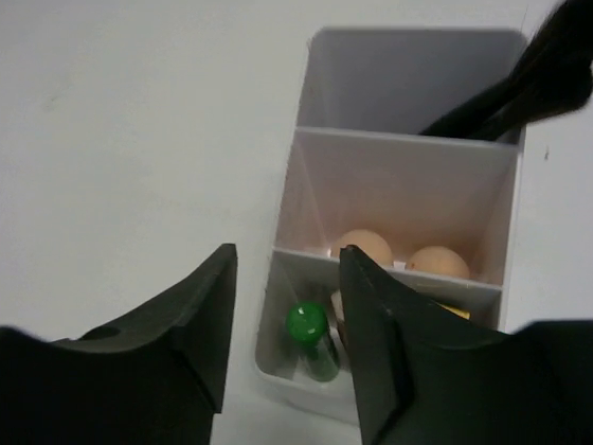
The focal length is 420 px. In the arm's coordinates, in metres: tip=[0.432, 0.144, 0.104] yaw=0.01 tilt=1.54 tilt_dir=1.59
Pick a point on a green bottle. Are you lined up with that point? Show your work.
Green bottle: pixel (306, 323)
Spot straight below the gripper: (309, 306)
Gap right in the picture ~ -0.001 m
Gap up in the picture ~ -0.007 m
Picture right, in the arm's axes = (cos(yaw), sin(yaw)) = (cos(0.01), sin(0.01)) = (1.000, 0.010)
Picture up, in the arm's axes = (-sin(yaw), cos(yaw)) = (-0.010, 1.000)
Move = gap right * picture right + gap up * picture up = -0.001 * (1.000, 0.010) + (-0.007) * (-0.010, 1.000) = (-0.001, -0.007) m
Goal = tip + move = (0.432, 0.144) + (-0.001, -0.007) = (0.431, 0.137) m
Distance to move = sqrt((-0.001)**2 + (-0.007)**2) = 0.007 m
Lined up (within 0.02 m)? 0.007 < 0.02, so yes
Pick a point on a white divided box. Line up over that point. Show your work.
White divided box: pixel (360, 168)
Spot straight below the gripper: (309, 306)
Gap right in the picture ~ 0.030 m
Gap up in the picture ~ 0.059 m
Picture right, in the arm's axes = (cos(yaw), sin(yaw)) = (cos(0.01), sin(0.01)) = (1.000, 0.010)
Picture up, in the arm's axes = (-sin(yaw), cos(yaw)) = (-0.010, 1.000)
Move = gap right * picture right + gap up * picture up = 0.030 * (1.000, 0.010) + 0.059 * (-0.010, 1.000) = (0.029, 0.059) m
Goal = tip + move = (0.432, 0.144) + (0.029, 0.059) = (0.461, 0.203) m
Distance to move = sqrt(0.029**2 + 0.059**2) = 0.066 m
Lined up before the move (within 0.02 m)? 0.066 >= 0.02, so no
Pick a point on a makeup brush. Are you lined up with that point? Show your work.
Makeup brush: pixel (558, 92)
Spot straight below the gripper: (309, 306)
Gap right in the picture ~ 0.096 m
Gap up in the picture ~ 0.035 m
Picture right, in the arm's axes = (cos(yaw), sin(yaw)) = (cos(0.01), sin(0.01)) = (1.000, 0.010)
Picture up, in the arm's axes = (-sin(yaw), cos(yaw)) = (-0.010, 1.000)
Move = gap right * picture right + gap up * picture up = 0.096 * (1.000, 0.010) + 0.035 * (-0.010, 1.000) = (0.096, 0.036) m
Goal = tip + move = (0.432, 0.144) + (0.096, 0.036) = (0.528, 0.180) m
Distance to move = sqrt(0.096**2 + 0.036**2) = 0.103 m
Lined up (within 0.02 m)? 0.103 >= 0.02, so no
